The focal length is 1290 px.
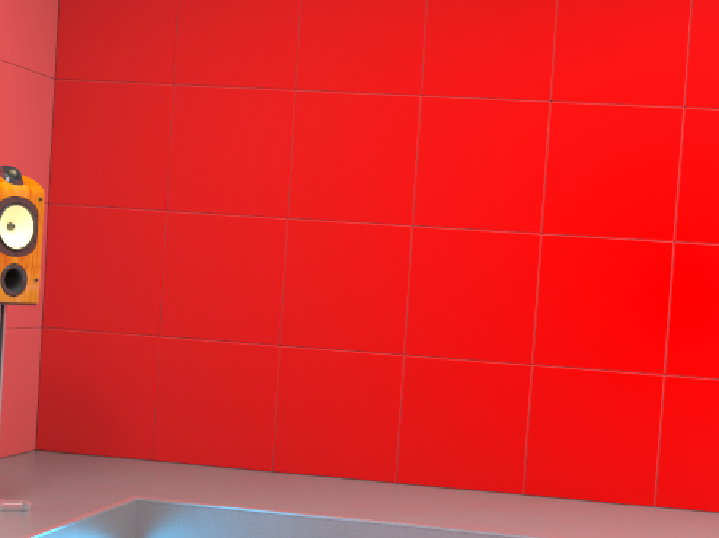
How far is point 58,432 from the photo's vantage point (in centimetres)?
533

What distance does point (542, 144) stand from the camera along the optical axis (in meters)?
4.87

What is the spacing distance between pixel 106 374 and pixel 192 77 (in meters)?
1.23

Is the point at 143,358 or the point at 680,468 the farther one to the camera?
the point at 143,358

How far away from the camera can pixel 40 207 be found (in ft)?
13.4

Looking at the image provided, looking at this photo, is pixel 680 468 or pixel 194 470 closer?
pixel 680 468

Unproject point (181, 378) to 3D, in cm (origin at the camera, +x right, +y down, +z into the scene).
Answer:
(-71, 44, 521)

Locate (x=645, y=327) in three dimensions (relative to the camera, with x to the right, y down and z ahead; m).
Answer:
(1.07, 0.22, 4.76)

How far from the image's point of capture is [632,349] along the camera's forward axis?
477cm

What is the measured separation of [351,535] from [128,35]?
2.28 meters

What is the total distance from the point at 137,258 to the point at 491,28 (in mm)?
1667

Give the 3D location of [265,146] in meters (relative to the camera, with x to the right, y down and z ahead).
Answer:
(-0.36, -0.48, 5.14)

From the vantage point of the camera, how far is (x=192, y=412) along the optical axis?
17.0 ft

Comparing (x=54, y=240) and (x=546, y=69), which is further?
(x=54, y=240)

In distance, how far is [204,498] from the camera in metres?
4.46

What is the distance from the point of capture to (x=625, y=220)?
4785 mm

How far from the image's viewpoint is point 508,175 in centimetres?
490

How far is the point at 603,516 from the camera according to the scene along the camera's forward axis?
4.48 m

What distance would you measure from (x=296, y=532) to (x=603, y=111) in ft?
6.33

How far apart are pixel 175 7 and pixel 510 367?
1.94 meters

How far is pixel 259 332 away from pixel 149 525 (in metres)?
1.02
